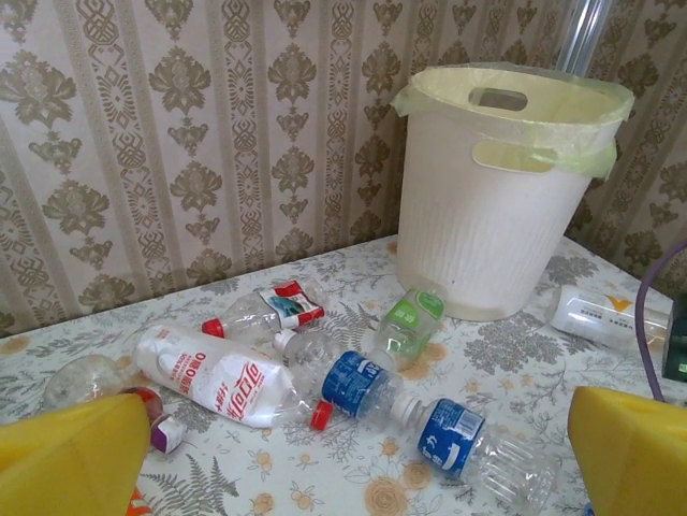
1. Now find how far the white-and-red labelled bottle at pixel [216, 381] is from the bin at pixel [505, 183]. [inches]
15.3 inches
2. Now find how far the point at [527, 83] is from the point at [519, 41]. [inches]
5.1 inches
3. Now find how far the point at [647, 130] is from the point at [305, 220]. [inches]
24.2 inches
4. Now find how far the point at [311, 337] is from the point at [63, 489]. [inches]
17.5 inches
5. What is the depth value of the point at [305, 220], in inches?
26.9 inches
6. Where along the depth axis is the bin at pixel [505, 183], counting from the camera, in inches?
18.6 inches
